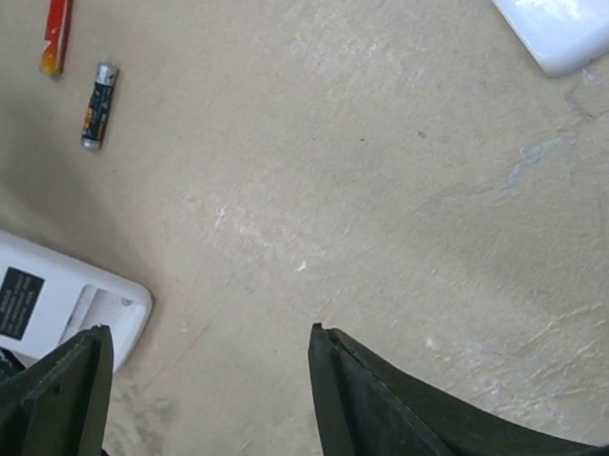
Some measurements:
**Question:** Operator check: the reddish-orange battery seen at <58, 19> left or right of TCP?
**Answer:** Should be left.

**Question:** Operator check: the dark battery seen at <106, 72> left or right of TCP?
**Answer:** Should be left.

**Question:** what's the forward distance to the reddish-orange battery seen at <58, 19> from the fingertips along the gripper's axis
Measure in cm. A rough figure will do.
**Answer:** I'd say 19 centimeters.

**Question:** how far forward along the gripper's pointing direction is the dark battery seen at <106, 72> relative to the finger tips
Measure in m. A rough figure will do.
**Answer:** That'd be 0.16 meters.

